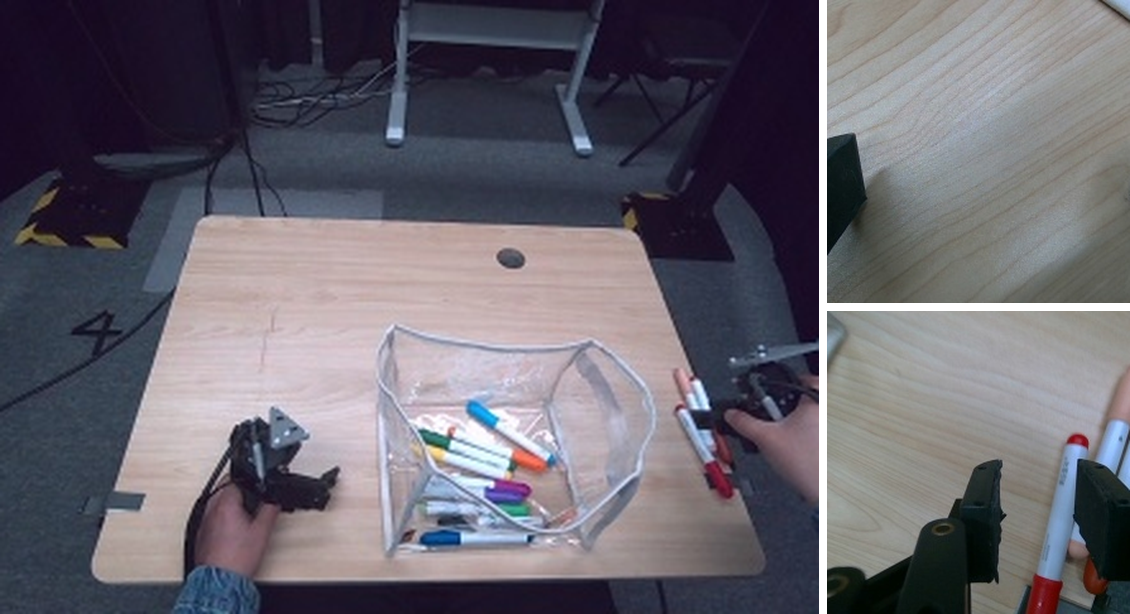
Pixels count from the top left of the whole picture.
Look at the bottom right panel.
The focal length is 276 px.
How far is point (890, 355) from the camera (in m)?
0.198
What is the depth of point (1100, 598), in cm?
17.4
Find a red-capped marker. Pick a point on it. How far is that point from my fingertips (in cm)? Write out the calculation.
Where the fingertips would meet: pixel (1036, 478), depth ≈ 11.2 cm
Red-capped marker: pixel (1066, 501), depth ≈ 16.7 cm
Ahead = object depth - fingertip depth = 16.7 - 11.2 = 5.5 cm
Right of the fingertips ≈ 2.2 cm
Down from the fingertips ≈ 1.7 cm
Total distance = √(ahead² + right² + down²) = √(5.5² + 2.2² + 1.7²) = 6.2 cm
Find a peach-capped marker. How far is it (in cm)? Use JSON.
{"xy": [1129, 392], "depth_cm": 17.9}
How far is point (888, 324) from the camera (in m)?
0.202
